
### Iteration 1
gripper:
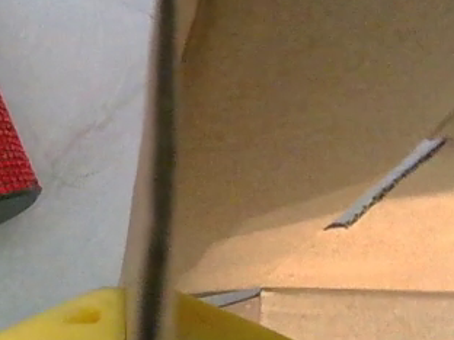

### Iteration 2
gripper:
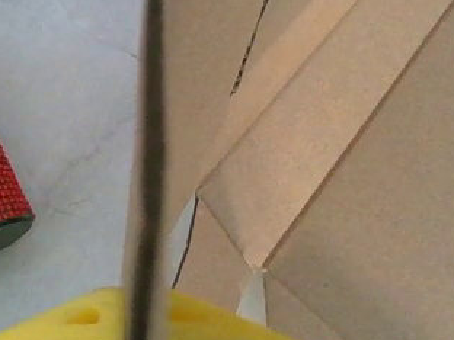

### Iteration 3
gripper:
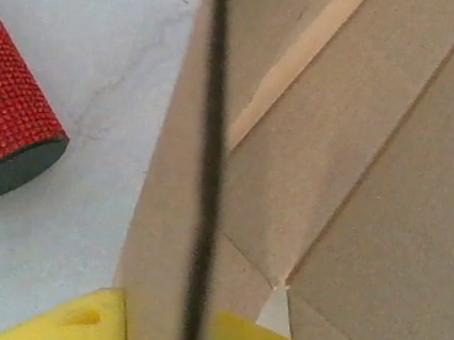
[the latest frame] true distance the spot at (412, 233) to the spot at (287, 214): 4.6 cm
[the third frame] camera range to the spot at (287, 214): 19.9 cm
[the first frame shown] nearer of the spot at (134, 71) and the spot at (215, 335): the spot at (215, 335)
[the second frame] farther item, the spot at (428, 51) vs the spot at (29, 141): the spot at (428, 51)
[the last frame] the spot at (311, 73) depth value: 21.3 cm
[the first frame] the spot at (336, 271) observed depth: 17.6 cm
